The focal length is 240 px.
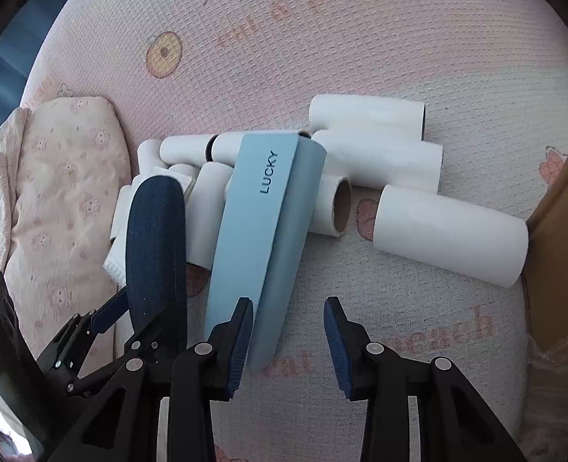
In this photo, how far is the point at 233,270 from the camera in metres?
0.142

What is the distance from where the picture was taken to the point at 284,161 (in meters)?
0.132

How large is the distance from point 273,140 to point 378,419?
0.142 meters

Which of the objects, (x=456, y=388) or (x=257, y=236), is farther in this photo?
(x=257, y=236)

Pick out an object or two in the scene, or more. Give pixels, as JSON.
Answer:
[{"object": "brown cardboard box", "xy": [557, 228]}, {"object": "light blue glasses case", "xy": [263, 243]}]

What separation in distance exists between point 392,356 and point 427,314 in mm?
87

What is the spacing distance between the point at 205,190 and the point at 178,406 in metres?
0.183

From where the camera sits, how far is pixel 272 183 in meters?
0.134

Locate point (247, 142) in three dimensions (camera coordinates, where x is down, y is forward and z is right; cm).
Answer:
(-5.6, 14.2, -2.3)

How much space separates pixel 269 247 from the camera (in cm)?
13.4

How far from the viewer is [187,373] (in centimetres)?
6.0

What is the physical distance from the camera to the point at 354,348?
0.252 feet

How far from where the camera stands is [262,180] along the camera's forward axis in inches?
5.38

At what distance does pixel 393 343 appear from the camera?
136 millimetres

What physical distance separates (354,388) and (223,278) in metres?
0.106

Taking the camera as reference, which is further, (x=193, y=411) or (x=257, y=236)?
(x=257, y=236)

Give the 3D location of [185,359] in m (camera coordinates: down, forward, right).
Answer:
(0.043, 0.067, -0.034)
